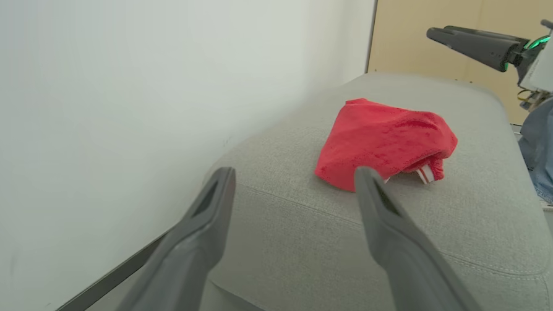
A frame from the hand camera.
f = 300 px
Distance of the spot at pixel (530, 213) from the lens? Answer in cm. Digits only.
=> 39.7
Distance of the wall at (91, 73) from the lens? Answer in cm. Digits only.
=> 57.6
Distance of the spot at pixel (112, 28) from the lens? Answer in cm. Digits only.
=> 58.3
Distance of the spot at pixel (472, 236) from the lens? Answer in cm. Digits only.
=> 36.1
Distance of the spot at pixel (389, 114) from the lens? Answer in cm. Digits only.
=> 40.6
Distance of the spot at pixel (27, 300) from the lens? Answer in cm. Digits only.
=> 57.6
